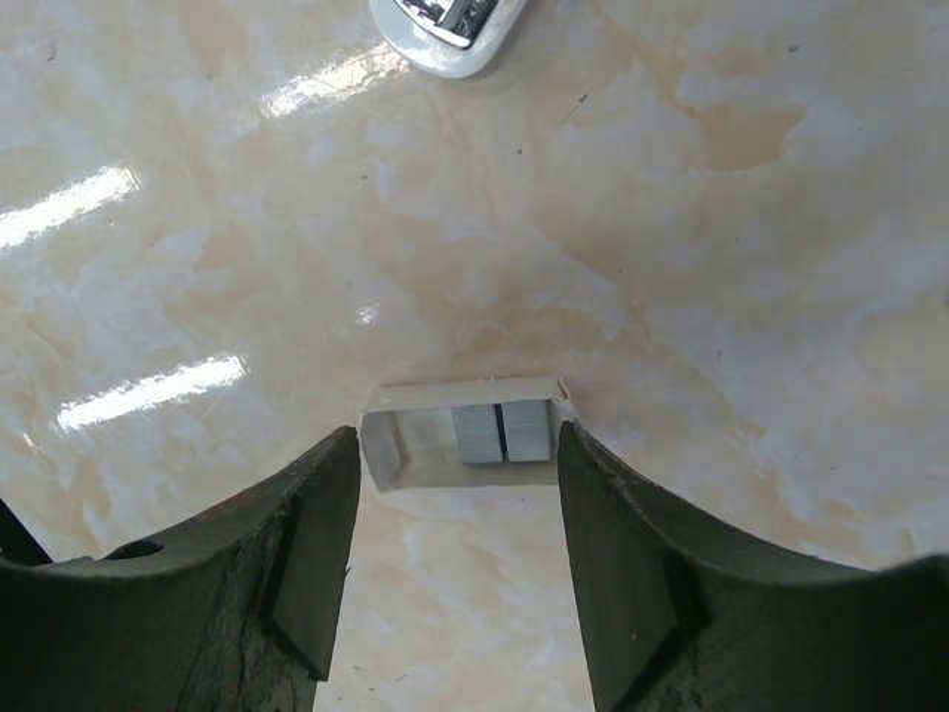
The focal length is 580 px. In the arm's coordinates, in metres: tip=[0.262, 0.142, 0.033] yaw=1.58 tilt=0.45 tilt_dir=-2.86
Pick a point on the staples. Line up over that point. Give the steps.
Staples: at (501, 430)
Spot straight below the gripper: (467, 412)
Gap right in the image ≈ 0.010 m
Gap up in the image ≈ -0.007 m
Image right, in the arm's axes = (cos(yaw), sin(yaw)) = (cos(1.58), sin(1.58)) = (-0.009, 1.000)
Image up, in the arm's axes = (-sin(yaw), cos(yaw)) = (-1.000, -0.009)
Move = gap right × image right + gap up × image up = 0.010 × (-0.009, 1.000) + (-0.007) × (-1.000, -0.009) = (0.007, 0.010) m
New position = tip + move = (0.262, 0.142) + (0.007, 0.010) = (0.269, 0.152) m
Length of the move = √(0.007² + 0.010²) = 0.012 m
Lined up before moving (within 0.02 m)? 0.012 < 0.02, so yes
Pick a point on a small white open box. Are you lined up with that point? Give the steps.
Small white open box: at (401, 453)
Spot straight below the gripper: (467, 412)
Gap right in the image ≈ -0.020 m
Gap up in the image ≈ -0.019 m
Image right, in the arm's axes = (cos(yaw), sin(yaw)) = (cos(1.58), sin(1.58)) = (-0.009, 1.000)
Image up, in the arm's axes = (-sin(yaw), cos(yaw)) = (-1.000, -0.009)
Move = gap right × image right + gap up × image up = -0.020 × (-0.009, 1.000) + (-0.019) × (-1.000, -0.009) = (0.019, -0.020) m
New position = tip + move = (0.262, 0.142) + (0.019, -0.020) = (0.281, 0.122) m
Length of the move = √(0.019² + (-0.020)²) = 0.028 m
Lined up (within 0.02 m)? 0.028 ≥ 0.02, so no
